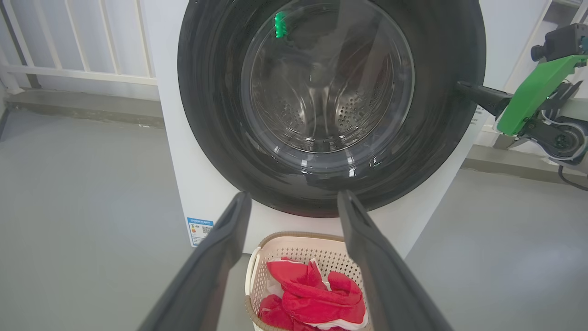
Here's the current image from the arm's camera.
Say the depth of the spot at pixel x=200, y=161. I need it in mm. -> approx. 476 mm
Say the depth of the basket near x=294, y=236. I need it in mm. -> approx. 569 mm
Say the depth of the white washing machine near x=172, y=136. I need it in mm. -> approx. 449 mm
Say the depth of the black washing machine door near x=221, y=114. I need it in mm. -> approx. 398 mm
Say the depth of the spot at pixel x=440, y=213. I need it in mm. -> approx. 937 mm
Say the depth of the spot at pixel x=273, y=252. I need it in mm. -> approx. 569 mm
